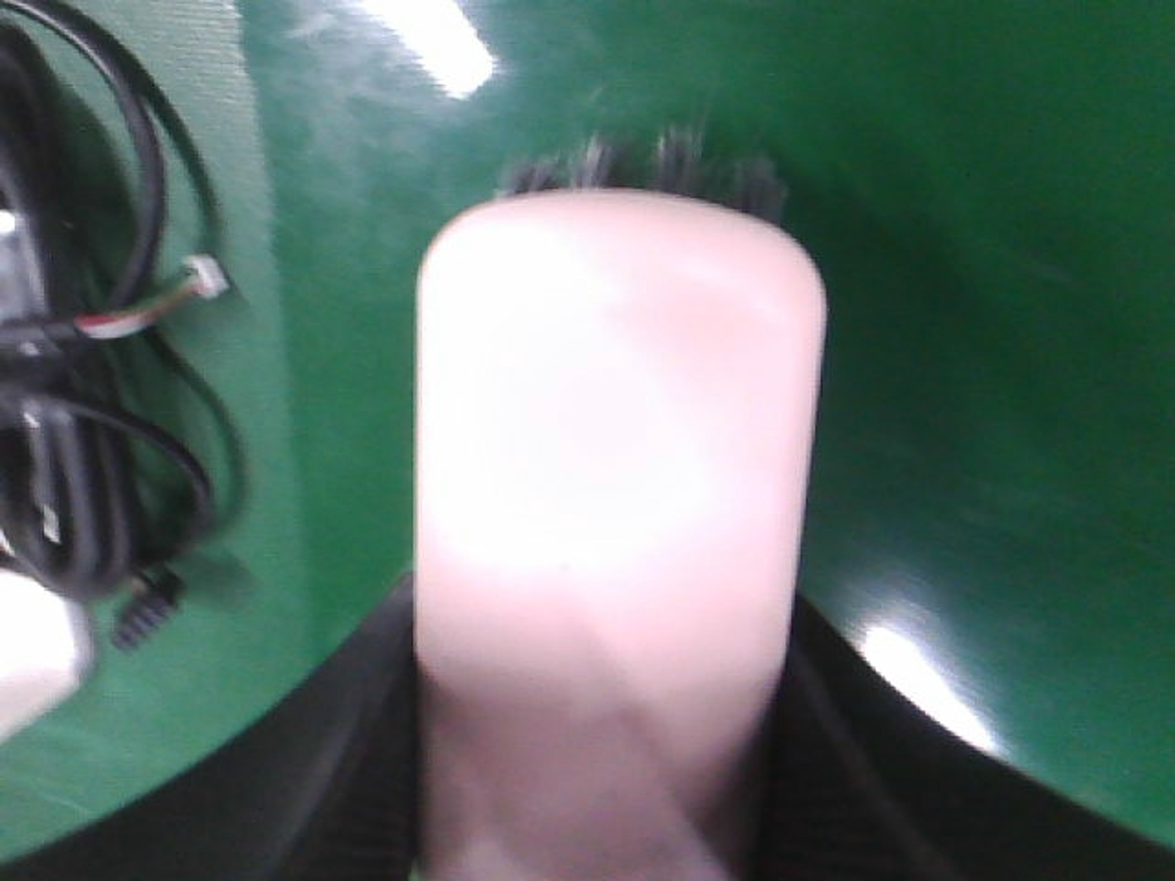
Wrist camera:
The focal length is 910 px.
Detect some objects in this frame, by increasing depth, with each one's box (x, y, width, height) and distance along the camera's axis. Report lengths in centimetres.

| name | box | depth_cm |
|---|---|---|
| white plastic object | [417, 191, 407, 690] | 9.3 |
| white plastic object | [184, 253, 45, 46] | 17.4 |
| black cable | [0, 0, 215, 633] | 17.9 |
| white plastic object | [0, 571, 92, 172] | 21.0 |

